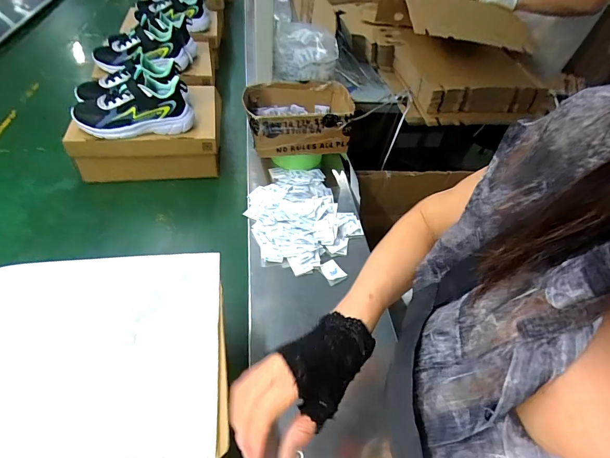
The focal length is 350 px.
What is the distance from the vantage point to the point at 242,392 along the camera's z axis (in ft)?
0.996

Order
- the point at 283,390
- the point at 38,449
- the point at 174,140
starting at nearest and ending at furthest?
the point at 283,390 < the point at 38,449 < the point at 174,140

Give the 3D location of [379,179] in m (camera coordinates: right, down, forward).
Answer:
(0.246, -0.162, 1.154)

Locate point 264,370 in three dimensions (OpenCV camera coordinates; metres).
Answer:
(-0.035, 0.122, 0.302)

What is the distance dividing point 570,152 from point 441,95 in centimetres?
88.9

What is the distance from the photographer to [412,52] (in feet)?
3.427

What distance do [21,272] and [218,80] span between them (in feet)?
3.047

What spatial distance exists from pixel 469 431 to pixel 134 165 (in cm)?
79.6

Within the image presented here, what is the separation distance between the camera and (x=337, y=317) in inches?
13.58

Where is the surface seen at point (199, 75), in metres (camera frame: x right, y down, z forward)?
(-0.291, -0.423, 0.966)

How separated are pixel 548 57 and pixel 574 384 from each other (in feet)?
5.451

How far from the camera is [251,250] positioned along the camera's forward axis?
680 millimetres

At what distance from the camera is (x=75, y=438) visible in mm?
374

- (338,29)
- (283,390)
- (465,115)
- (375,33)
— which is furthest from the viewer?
(338,29)

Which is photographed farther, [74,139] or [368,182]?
[368,182]

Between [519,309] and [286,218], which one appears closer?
[519,309]

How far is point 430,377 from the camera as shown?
0.256m

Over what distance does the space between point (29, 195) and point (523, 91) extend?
1.349 metres

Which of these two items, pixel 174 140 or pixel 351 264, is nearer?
pixel 351 264

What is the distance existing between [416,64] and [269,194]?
2.211ft

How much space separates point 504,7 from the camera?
4.232 ft

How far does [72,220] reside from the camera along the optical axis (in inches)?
28.51

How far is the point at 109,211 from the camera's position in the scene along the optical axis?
0.755m
